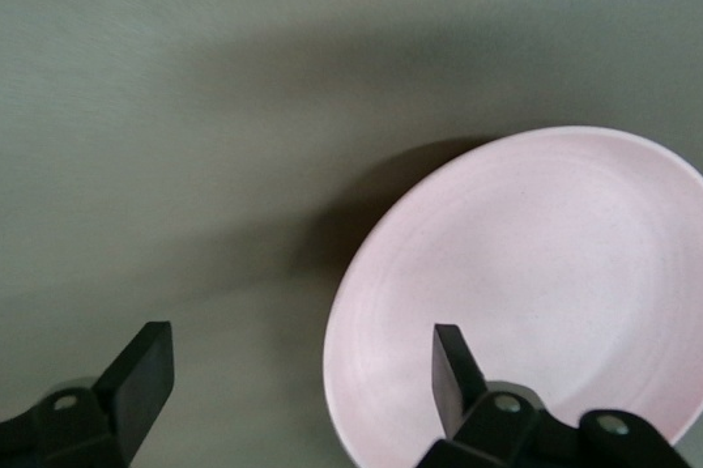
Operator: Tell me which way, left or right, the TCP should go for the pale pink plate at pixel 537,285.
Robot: right
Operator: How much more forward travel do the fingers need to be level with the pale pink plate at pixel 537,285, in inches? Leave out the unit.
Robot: 3.2
